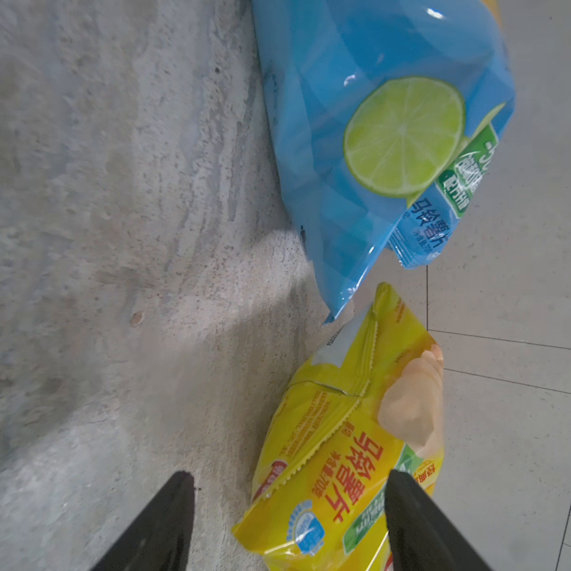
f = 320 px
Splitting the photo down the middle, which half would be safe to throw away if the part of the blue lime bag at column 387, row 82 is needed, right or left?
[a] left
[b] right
[a]
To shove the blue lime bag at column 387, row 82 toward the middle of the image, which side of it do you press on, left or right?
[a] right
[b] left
[a]
